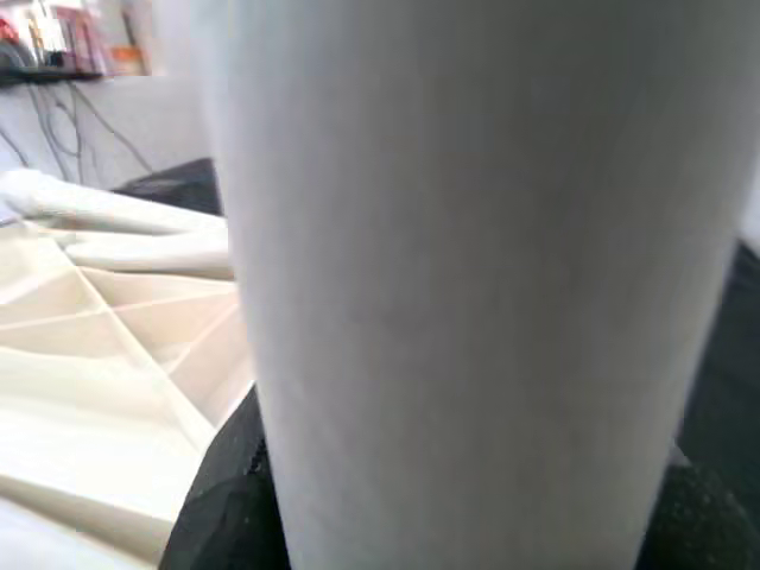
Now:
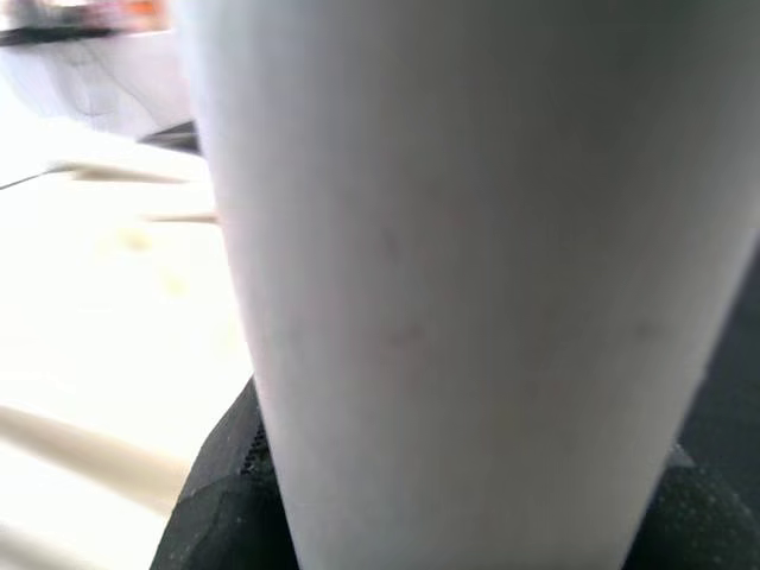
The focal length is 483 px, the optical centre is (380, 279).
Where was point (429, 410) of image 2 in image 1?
out of view
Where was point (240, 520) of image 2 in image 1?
on the gripper
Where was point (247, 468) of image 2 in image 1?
on the gripper
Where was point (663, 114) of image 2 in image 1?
out of view
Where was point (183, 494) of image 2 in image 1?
on the gripper
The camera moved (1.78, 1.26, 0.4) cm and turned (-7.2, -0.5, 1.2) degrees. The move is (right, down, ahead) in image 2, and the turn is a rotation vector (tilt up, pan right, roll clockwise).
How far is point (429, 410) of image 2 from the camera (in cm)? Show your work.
Match in image 1: out of view, so can't triangulate
Depth ~ 5.1 cm
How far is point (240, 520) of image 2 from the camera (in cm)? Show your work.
Match in image 1: it moves with the camera, so can't triangulate
Depth ~ 5.7 cm
